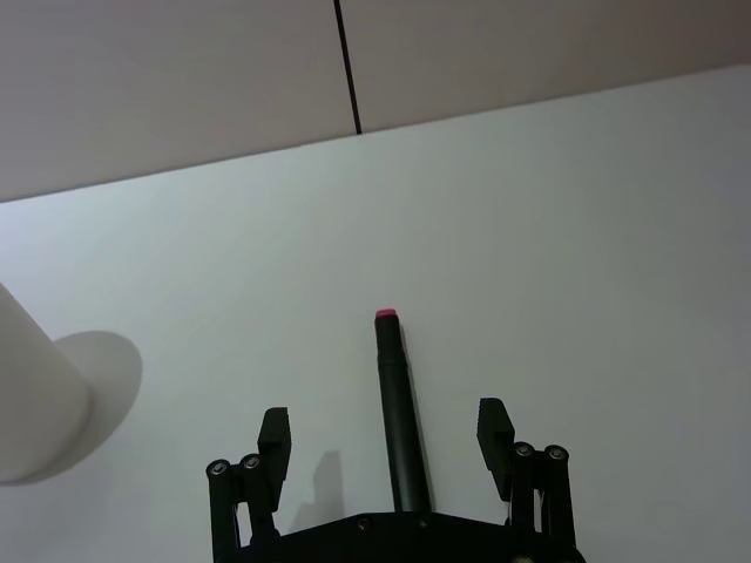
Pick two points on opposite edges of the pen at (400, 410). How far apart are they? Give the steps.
Physical size ≈ 1.6 cm
Opposite edges: (383, 413), (417, 409)
Size in pixels = sqrt((417 - 383)^2 + (413 - 409)^2) = 34 px
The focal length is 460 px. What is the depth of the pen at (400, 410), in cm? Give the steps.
Distance = focal length * physical size / size in pixels = 460 * 1.6 / 34 = 21.6 cm
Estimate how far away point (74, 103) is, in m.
0.354
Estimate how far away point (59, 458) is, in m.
0.239
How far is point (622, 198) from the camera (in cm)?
31.6
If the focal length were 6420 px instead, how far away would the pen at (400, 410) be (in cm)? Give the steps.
Distance = focal length * physical size / size in pixels = 6420 * 1.6 / 34 = 302.1 cm
